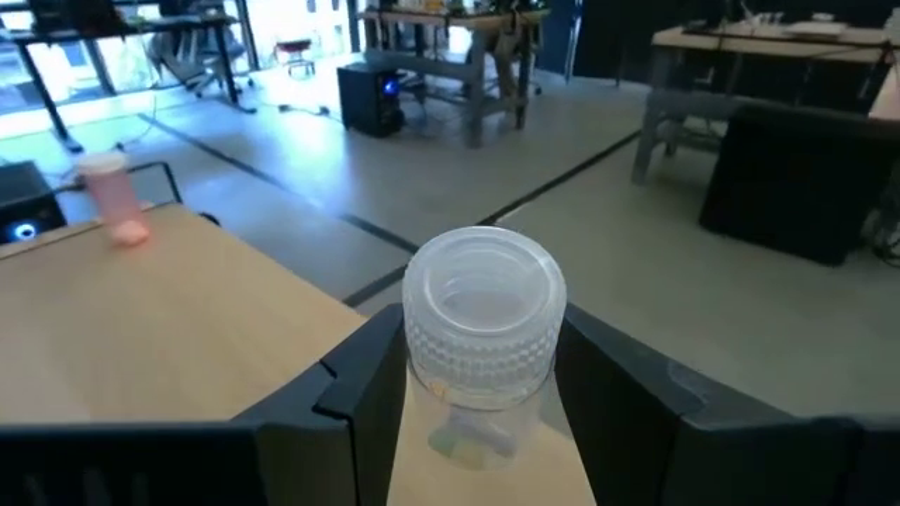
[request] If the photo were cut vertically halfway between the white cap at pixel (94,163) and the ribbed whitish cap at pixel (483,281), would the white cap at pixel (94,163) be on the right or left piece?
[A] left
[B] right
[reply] A
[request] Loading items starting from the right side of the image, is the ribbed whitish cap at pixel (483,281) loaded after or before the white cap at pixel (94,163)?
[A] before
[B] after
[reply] A
